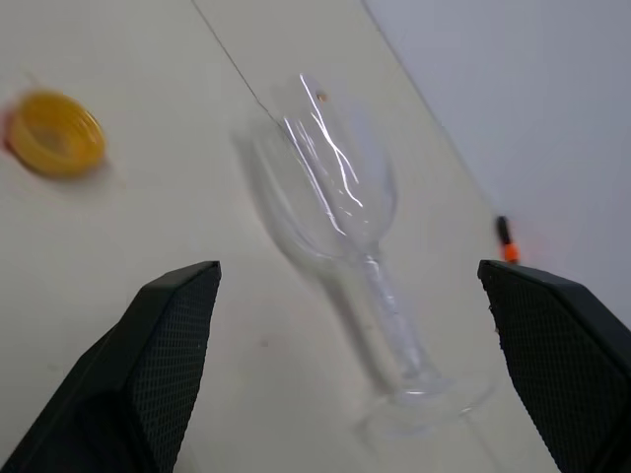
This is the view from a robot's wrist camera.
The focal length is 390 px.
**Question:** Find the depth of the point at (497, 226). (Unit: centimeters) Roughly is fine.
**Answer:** ~56 cm.

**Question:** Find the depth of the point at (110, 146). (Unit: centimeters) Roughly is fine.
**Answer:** ~17 cm.

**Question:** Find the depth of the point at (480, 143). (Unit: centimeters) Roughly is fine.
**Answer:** ~53 cm.

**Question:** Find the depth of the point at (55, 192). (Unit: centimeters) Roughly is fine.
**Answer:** ~14 cm.

